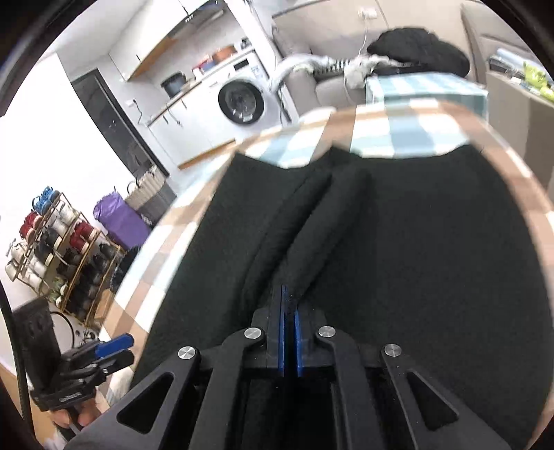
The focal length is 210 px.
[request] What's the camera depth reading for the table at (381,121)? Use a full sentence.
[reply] The distance from the camera to the table at (381,121) comes out to 35.2cm.
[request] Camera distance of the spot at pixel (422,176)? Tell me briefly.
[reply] The depth of the spot at pixel (422,176) is 19.7cm.
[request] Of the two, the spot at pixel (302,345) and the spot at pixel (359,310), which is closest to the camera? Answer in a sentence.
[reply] The nearer to the camera, of the spot at pixel (302,345) and the spot at pixel (359,310), is the spot at pixel (302,345).
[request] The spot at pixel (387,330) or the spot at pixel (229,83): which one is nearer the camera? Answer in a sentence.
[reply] Of the two, the spot at pixel (387,330) and the spot at pixel (229,83), the one nearest the camera is the spot at pixel (387,330).
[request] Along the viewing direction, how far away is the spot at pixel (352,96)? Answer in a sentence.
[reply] The distance from the camera to the spot at pixel (352,96) is 126.3cm.
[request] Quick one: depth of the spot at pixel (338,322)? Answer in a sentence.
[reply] Relative to the camera, the spot at pixel (338,322) sits at a depth of 13.9cm.
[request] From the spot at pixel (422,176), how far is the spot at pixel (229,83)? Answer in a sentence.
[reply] The segment joining the spot at pixel (422,176) and the spot at pixel (229,83) has a length of 216.7cm.
